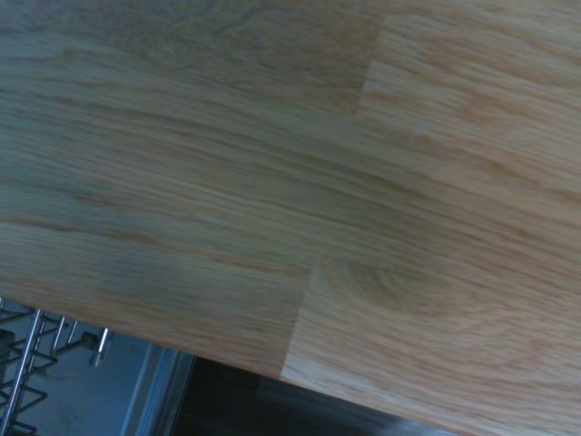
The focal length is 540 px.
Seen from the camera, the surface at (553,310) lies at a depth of nineteen centimetres.
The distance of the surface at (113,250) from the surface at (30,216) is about three centimetres.
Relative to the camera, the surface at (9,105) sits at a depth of twenty centimetres.
